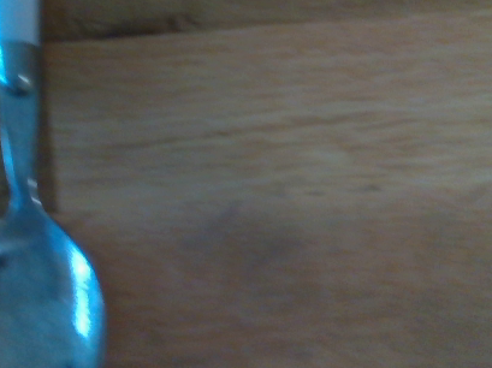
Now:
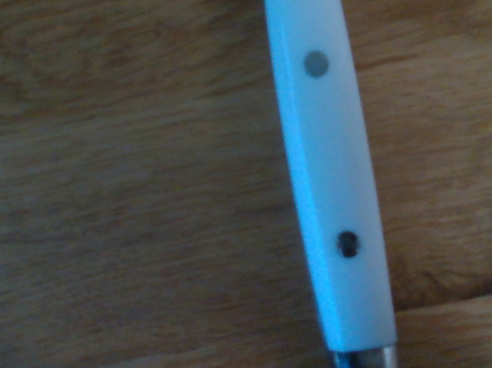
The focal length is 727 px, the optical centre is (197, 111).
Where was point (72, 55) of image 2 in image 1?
out of view
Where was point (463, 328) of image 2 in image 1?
[94, 56]
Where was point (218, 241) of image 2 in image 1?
out of view
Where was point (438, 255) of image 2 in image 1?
[85, 8]
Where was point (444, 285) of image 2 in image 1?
[86, 28]
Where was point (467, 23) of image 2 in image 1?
out of view
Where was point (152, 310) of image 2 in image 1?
out of view
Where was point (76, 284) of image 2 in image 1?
out of view
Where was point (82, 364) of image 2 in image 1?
out of view
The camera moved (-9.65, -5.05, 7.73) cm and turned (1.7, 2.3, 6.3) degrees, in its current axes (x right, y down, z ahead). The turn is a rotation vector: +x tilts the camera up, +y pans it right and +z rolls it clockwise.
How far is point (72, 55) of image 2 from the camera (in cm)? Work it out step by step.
Match in image 1: out of view, so can't triangulate
Depth ≈ 15.7 cm
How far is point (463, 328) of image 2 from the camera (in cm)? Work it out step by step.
Match in image 1: (94, 56)
Lens distortion: small
Without the rotation = (94, 56) rotated by (-1.7, -2.3, -6.3) degrees = (60, 91)
Disparity in x = 60 - 463 = -403 px
Pixels from centre = 60 - 197 = -137 px
Depth = (focal length × move right - pixels from centre × move ahead) / disparity = (727 × (-9.65) - (-137) × 7.73) / (-403) = (-7015.55 - (-1059.01)) / (-403) = -5956.54 / (-403) = 14.8 cm
